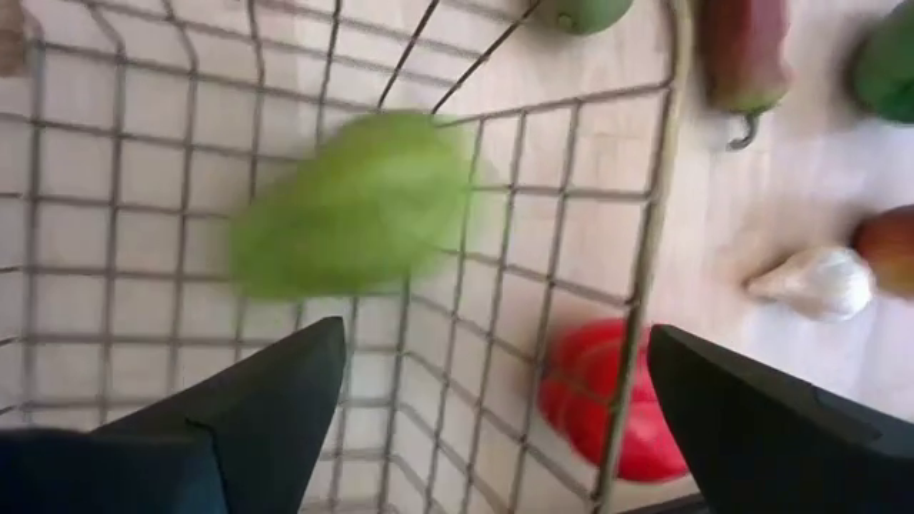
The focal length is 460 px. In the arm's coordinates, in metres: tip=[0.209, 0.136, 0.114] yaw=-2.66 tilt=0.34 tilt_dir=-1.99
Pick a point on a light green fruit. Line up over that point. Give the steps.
Light green fruit: pixel (350, 200)
Where the gripper would land: (413, 259)
Offset right in the image ≈ -0.031 m
Offset up in the image ≈ 0.031 m
Image right, in the arm's axes = (cos(yaw), sin(yaw)) = (cos(-2.66), sin(-2.66)) = (-0.886, -0.463)
Image up, in the arm's axes = (-sin(yaw), cos(yaw)) = (0.463, -0.886)
Move = offset right × image right + offset up × image up = -0.031 × (-0.886, -0.463) + 0.031 × (0.463, -0.886) = (0.042, -0.013) m
Target = tip + move = (0.209, 0.136) + (0.042, -0.013) = (0.251, 0.123) m
Distance to move = √(0.042² + (-0.013)²) = 0.044 m
Lined up already (within 0.02 m)? 0.044 ≥ 0.02, so no
